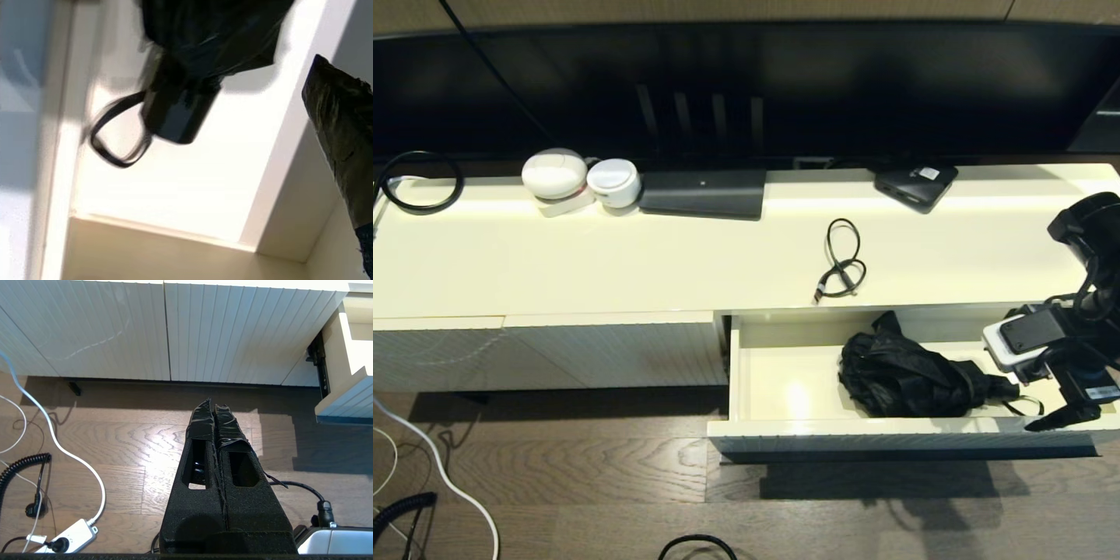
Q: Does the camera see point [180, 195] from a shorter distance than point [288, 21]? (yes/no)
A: No
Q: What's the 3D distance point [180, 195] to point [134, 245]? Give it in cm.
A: 5 cm
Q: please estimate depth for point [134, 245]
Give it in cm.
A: 37 cm
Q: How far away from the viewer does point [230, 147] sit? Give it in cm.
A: 33 cm
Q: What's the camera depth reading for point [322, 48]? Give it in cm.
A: 29 cm
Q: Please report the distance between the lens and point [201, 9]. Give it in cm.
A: 21 cm
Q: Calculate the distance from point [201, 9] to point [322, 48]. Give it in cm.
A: 11 cm
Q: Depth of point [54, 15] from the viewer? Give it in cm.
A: 16 cm
